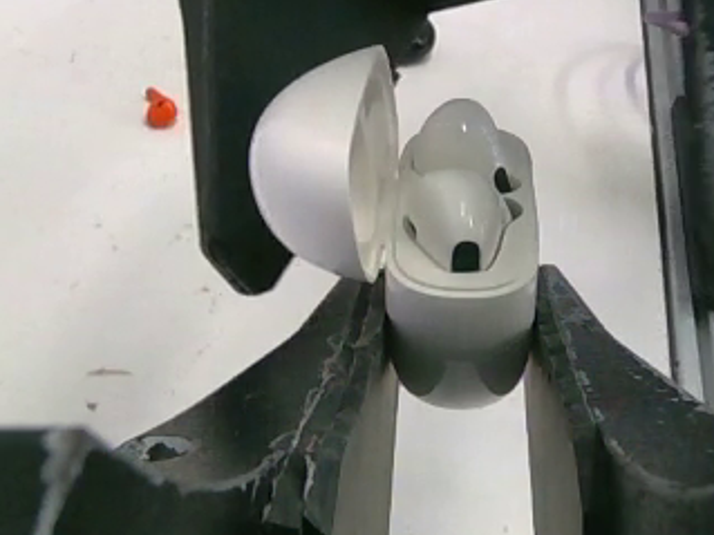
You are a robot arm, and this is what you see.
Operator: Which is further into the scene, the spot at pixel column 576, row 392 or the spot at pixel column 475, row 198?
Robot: The spot at pixel column 475, row 198.
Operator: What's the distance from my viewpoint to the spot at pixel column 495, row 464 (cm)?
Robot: 35.2 cm.
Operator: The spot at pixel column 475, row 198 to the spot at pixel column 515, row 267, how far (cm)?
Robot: 1.1 cm.
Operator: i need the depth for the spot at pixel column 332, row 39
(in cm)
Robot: 15.4 cm.
